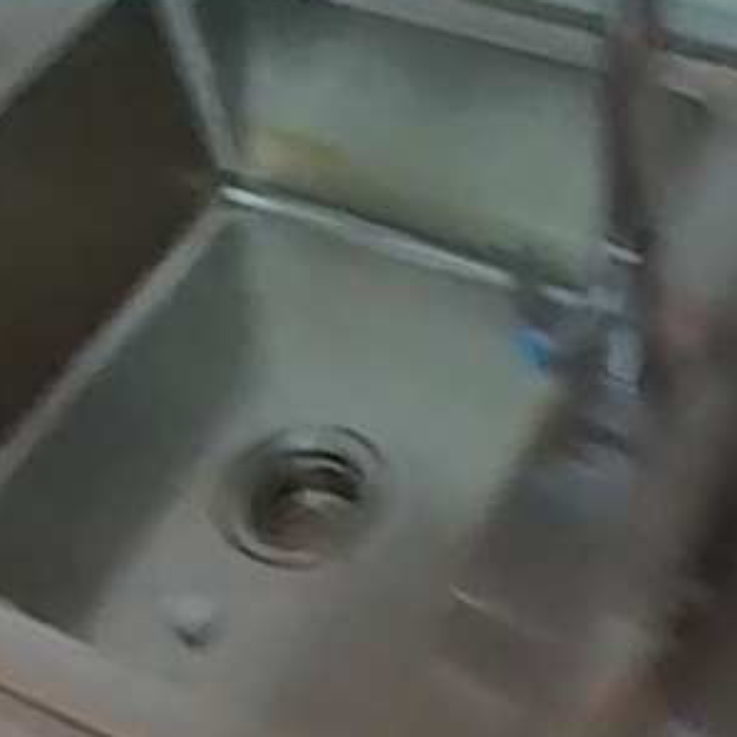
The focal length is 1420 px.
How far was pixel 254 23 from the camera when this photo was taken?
1031 mm

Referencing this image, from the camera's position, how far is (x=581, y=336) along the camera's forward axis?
677mm

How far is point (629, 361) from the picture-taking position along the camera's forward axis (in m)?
0.69

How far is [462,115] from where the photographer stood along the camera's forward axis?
1115 millimetres

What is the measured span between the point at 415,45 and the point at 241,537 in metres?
0.38

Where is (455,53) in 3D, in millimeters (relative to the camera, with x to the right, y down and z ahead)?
(66, -235, 1069)

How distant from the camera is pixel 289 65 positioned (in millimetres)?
1069

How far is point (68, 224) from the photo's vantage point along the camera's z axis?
1.05 metres

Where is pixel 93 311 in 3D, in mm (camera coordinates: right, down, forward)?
(-214, -44, 1148)

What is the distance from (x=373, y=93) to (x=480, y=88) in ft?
0.27

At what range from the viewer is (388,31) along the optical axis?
1.05m

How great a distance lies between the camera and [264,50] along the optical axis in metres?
1.05

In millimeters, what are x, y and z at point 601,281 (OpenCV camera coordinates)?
(112, -42, 677)

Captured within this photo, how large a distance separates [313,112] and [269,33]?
3.52 inches

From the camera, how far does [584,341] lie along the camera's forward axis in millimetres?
679
